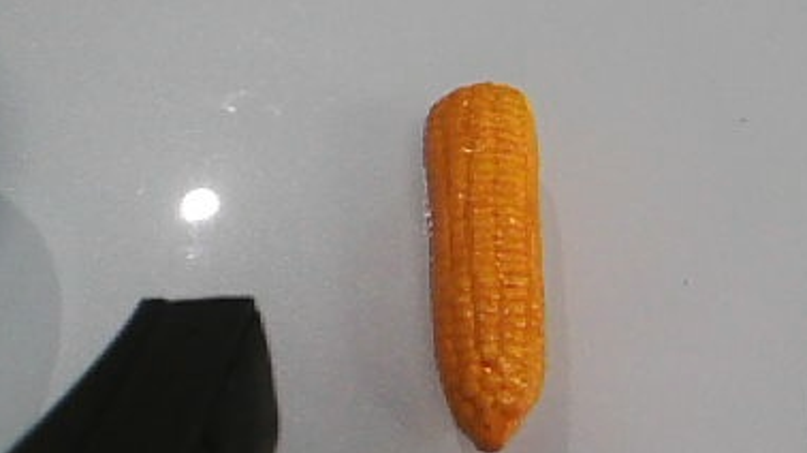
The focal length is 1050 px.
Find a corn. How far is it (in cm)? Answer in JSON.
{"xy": [477, 137], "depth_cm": 38.5}
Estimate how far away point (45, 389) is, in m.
0.361
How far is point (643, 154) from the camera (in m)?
0.439
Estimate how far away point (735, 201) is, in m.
0.430
